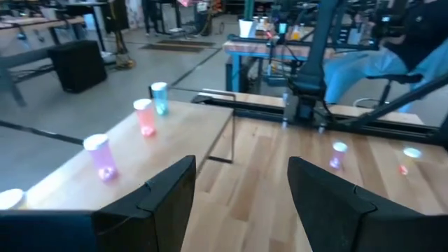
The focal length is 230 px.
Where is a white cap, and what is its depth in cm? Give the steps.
Position in the image: (92, 143)
Opposite edges: (83, 142), (106, 142)
Size in pixels = 106 - 83 = 23 px
Actual size: about 2.9 cm
Distance from the camera = focal length * actual size / size in pixels = 230 * 2.9 / 23 = 29.0 cm
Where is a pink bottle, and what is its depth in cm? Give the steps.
Position in the image: (143, 103)
Opposite edges: (141, 99), (151, 135)
Size in pixels = sqrt((151 - 141)^2 + (135 - 99)^2) = 37 px
Actual size: about 6.6 cm
Distance from the camera = focal length * actual size / size in pixels = 230 * 6.6 / 37 = 41.0 cm
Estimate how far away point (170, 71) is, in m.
3.687
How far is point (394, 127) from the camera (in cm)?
65.7
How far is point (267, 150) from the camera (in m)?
0.598
